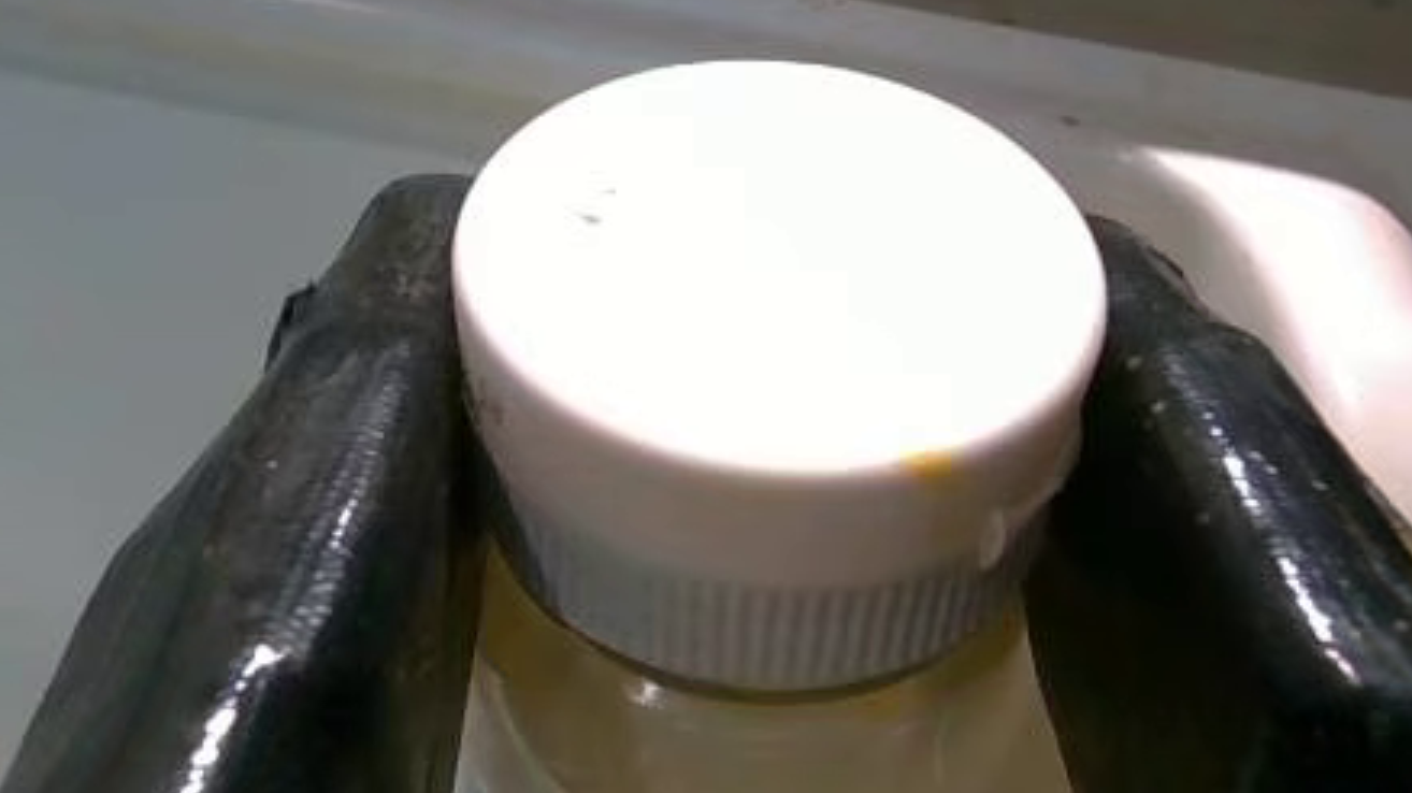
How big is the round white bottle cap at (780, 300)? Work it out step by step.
Physical span ≈ 3.9 cm
Edge pixels: (780, 62), (780, 688)
Span in the image = 688 - 62 = 626 px
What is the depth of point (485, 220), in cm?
7.4
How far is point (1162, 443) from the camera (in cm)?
6.6
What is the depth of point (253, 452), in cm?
6.4
